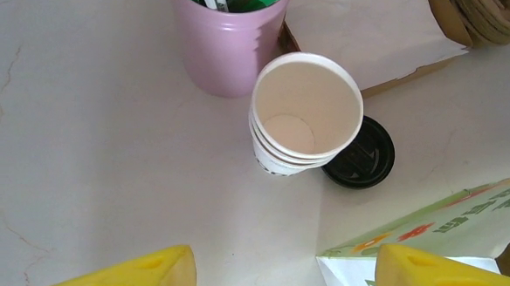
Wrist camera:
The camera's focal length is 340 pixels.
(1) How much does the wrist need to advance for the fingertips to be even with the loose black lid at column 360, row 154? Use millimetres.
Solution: 287 millimetres
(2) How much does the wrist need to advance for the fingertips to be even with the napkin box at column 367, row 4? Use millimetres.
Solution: 407 millimetres
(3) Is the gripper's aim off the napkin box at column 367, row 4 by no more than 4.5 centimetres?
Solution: no
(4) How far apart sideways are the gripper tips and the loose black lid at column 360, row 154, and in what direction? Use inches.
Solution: 3.6 inches right
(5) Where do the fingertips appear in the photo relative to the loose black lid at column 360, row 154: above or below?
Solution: below
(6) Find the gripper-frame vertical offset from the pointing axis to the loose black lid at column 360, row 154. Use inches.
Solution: 4.9 inches down
